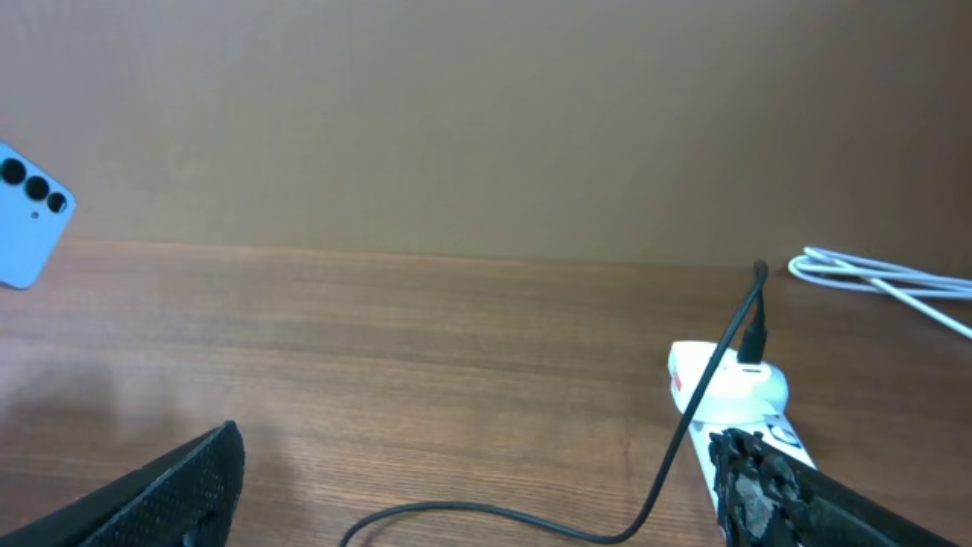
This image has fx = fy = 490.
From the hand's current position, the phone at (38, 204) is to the left.
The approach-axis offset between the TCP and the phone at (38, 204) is 0.208 meters.
